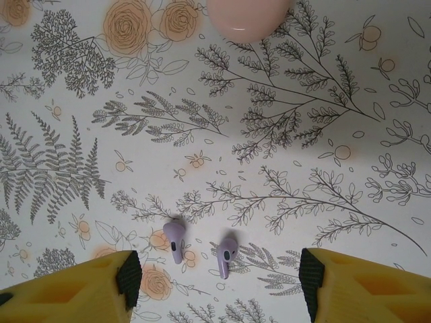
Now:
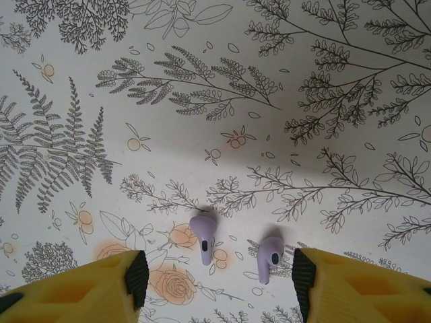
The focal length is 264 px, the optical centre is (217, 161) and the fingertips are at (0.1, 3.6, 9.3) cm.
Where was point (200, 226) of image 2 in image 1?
[171, 231]
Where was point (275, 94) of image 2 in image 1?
[223, 125]
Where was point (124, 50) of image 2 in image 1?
[112, 95]
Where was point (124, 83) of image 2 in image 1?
[113, 119]
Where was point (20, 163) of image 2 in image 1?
[34, 183]
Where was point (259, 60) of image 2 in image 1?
[210, 100]
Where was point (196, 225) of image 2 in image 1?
[168, 230]
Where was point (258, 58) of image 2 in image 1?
[209, 98]
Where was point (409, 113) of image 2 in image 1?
[323, 137]
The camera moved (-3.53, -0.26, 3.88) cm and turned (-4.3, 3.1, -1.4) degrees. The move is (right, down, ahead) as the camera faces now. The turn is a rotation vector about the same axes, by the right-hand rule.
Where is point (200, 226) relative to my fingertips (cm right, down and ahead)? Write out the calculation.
Match in image 1: (171, 231)
Lens distortion: small
With the camera's turn undone = (171, 231) rotated by (4.3, -3.1, 1.4) degrees = (156, 210)
Shift in x = 156 - 200 = -44 px
Pixels from centre = 156 - 217 = -61 px
Depth = (focal length · move right - pixels from centre · move ahead) / shift = (264 · (-3.53) - (-61) · 3.88) / (-44) = (-931.92 - (-236.68)) / (-44) = -695.24 / (-44) = 15.8 cm
Right of the camera = (x - centre x) · depth / focal length = (200 - 217) · 15.8 / 264 = -1.0 cm
Down from the camera = (y - centre y) · depth / focal length = (226 - 161) · 15.8 / 264 = 3.9 cm
Offset = (right, down, depth) - fingertips = (-1.0, 3.9, 15.8) - (0.1, 3.6, 9.3) = (-1.1, 0.3, 6.5) cm
If I closed now, would that point be between the fingertips? no
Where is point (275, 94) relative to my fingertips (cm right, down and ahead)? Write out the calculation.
Match in image 1: (223, 125)
Lens distortion: small
With the camera's turn undone = (223, 125) rotated by (4.3, -3.1, 1.4) degrees = (210, 105)
Shift in x = 210 - 275 = -65 px
Pixels from centre = 210 - 217 = -7 px
Depth = (focal length · move right - pixels from centre · move ahead) / shift = (264 · (-3.53) - (-7) · 3.88) / (-65) = (-931.92 - (-27.16)) / (-65) = -904.76 / (-65) = 13.9 cm
Right of the camera = (x - centre x) · depth / focal length = (275 - 217) · 13.9 / 264 = 3.1 cm
Down from the camera = (y - centre y) · depth / focal length = (94 - 161) · 13.9 / 264 = -3.5 cm
Offset = (right, down, depth) - fingertips = (3.1, -3.5, 13.9) - (0.1, 3.6, 9.3) = (3.0, -7.1, 4.6) cm
If I closed now, would that point be between the fingertips? no
